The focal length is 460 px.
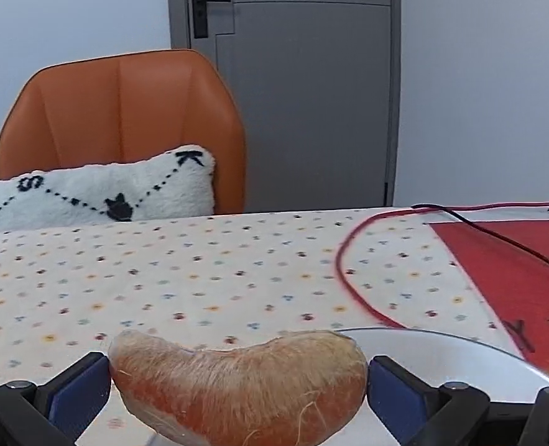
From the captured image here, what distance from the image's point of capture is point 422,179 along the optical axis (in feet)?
5.34

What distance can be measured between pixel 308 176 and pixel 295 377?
1802 mm

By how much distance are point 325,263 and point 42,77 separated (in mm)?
728

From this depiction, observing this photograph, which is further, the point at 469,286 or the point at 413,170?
the point at 413,170

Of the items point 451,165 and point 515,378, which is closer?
point 515,378

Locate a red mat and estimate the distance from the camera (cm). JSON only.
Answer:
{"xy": [538, 273], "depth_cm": 35.7}

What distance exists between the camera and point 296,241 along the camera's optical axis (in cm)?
41.4

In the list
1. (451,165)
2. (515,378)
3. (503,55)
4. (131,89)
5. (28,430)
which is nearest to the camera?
(28,430)

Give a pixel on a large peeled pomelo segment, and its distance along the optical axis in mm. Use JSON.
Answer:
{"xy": [240, 402], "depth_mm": 112}

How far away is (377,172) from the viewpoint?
1.92 metres

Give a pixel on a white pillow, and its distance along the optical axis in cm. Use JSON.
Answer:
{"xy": [84, 199], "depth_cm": 73.5}

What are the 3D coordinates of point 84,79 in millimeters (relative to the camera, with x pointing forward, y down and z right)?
(830, -289, -369)

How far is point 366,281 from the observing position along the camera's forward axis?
1.158 ft

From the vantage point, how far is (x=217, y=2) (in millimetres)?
1584

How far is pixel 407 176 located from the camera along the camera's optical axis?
1.78m

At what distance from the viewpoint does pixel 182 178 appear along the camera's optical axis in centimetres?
77.6

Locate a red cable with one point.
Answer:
[350, 287]

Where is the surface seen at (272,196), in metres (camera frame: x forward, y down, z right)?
(1.922, -0.109, -0.010)

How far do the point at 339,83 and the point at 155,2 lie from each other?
77.3 centimetres

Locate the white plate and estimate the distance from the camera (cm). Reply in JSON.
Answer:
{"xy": [464, 346], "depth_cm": 21.8}

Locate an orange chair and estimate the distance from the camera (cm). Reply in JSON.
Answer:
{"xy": [128, 124], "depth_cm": 85.7}

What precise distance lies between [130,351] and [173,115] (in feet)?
2.55

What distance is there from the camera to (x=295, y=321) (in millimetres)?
305
